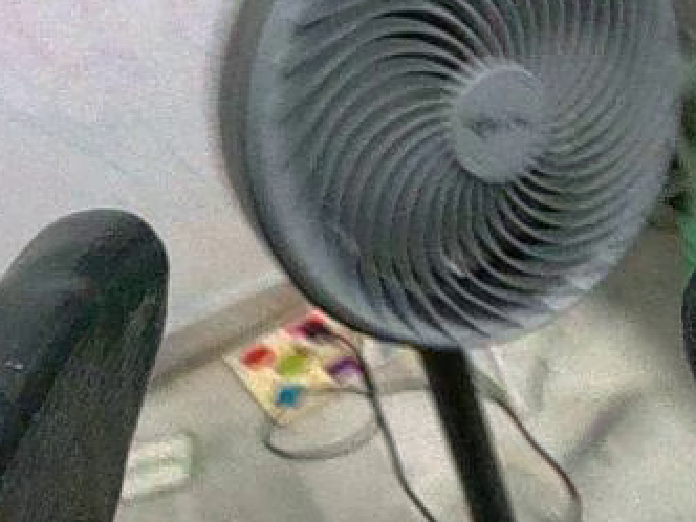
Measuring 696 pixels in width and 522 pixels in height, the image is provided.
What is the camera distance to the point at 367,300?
1.468 feet

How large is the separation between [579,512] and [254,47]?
77.6 centimetres

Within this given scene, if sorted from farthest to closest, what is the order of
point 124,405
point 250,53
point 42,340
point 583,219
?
point 583,219 > point 250,53 > point 124,405 > point 42,340

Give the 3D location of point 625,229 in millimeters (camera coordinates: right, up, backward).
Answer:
(161, 18, -490)

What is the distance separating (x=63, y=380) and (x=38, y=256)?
0.02m

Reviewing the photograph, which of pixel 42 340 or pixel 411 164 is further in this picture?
pixel 411 164

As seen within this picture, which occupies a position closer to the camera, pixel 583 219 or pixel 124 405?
pixel 124 405

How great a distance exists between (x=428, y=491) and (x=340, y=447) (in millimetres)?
145

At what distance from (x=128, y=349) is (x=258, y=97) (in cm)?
30.9

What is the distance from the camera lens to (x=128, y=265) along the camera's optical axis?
9.1 centimetres

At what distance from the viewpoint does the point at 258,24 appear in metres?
0.39

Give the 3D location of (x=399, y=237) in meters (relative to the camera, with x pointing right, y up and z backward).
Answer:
(0.027, 0.012, -0.443)

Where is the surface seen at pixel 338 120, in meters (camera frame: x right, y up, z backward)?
(-0.004, 0.068, -0.412)

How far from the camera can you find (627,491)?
3.248 feet

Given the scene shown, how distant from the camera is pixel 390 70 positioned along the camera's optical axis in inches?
16.19

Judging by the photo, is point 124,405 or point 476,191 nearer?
point 124,405

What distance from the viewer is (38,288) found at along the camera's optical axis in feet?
0.26

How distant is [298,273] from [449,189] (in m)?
0.09

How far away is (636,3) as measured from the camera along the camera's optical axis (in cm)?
44.9

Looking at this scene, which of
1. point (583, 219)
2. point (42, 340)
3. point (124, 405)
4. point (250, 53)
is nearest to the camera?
point (42, 340)

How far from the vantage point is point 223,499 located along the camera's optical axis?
1.14 m

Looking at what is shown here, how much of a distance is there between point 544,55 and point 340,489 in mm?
784

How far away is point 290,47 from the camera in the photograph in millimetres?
389
